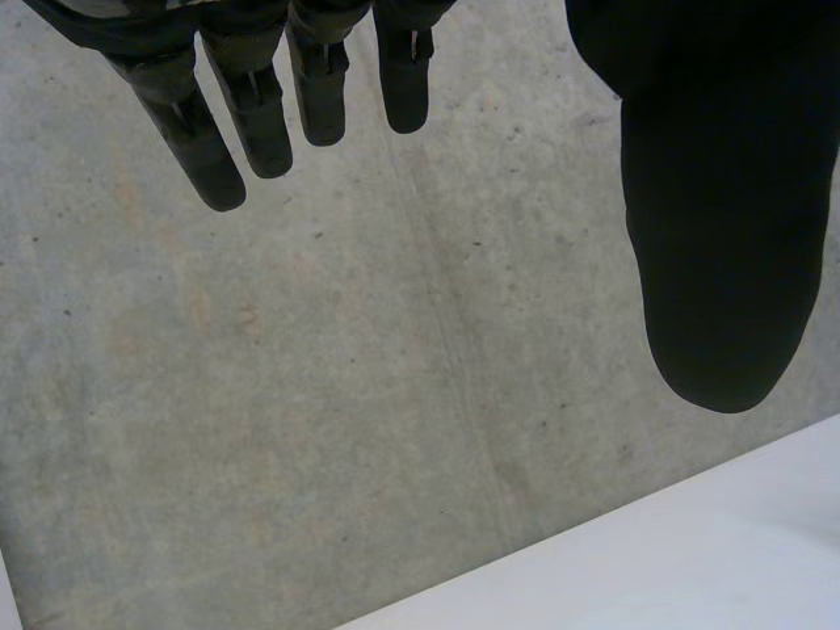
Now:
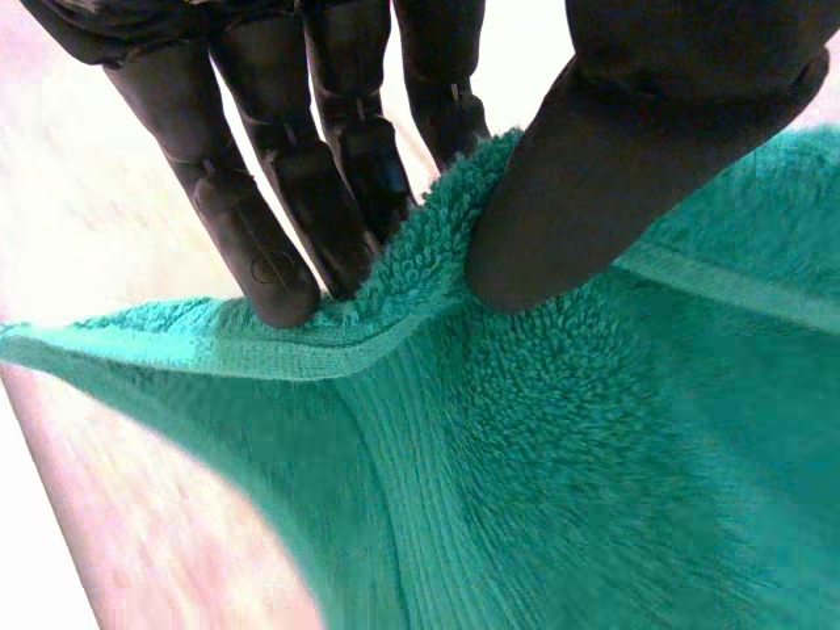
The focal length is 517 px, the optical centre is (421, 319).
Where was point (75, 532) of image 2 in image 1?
out of view
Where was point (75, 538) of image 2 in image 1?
out of view
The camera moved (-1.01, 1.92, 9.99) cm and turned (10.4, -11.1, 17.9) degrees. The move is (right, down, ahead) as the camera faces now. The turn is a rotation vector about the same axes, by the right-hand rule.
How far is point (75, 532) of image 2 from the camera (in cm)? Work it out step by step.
Match in image 1: out of view, so can't triangulate
Estimated depth ≈ 56.7 cm
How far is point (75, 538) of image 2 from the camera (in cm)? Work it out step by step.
Match in image 1: out of view, so can't triangulate
Estimated depth ≈ 56.4 cm
